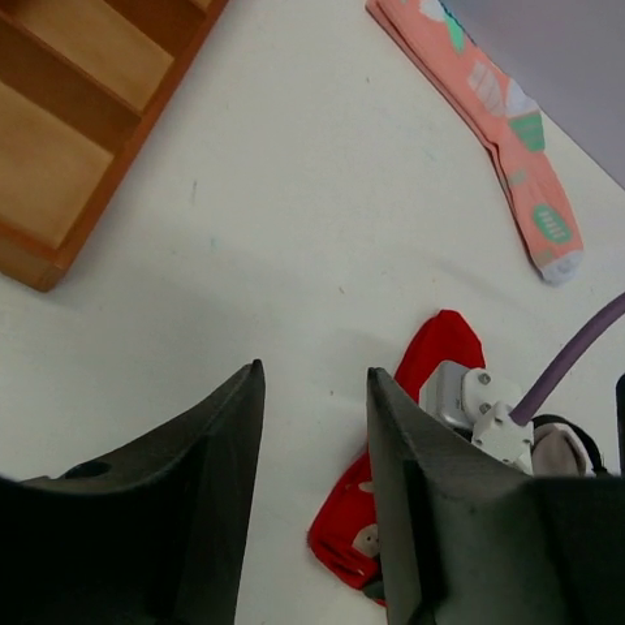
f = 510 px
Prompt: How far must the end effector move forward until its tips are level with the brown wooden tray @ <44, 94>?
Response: 16.6 centimetres

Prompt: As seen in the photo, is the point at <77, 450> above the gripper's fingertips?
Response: no

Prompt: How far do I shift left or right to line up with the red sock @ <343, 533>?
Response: right: 1.2 centimetres

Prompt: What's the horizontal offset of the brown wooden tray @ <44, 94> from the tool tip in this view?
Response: left: 14.3 centimetres

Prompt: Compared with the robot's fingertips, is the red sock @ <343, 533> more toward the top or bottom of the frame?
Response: bottom

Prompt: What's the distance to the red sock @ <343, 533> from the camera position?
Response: 33.2 centimetres

